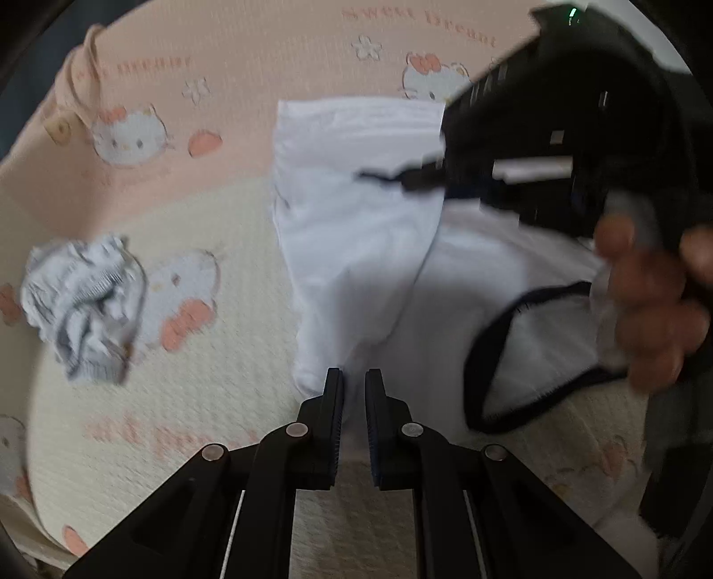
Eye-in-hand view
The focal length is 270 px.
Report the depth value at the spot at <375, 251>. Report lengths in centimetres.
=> ~16.2 centimetres
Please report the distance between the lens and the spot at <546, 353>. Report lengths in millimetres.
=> ~120 millimetres
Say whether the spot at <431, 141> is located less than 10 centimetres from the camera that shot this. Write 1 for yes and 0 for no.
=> 0
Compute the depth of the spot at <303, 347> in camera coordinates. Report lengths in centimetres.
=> ~14.6 centimetres
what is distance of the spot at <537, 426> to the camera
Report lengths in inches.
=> ~4.4 inches
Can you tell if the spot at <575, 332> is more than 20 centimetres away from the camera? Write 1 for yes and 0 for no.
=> 0
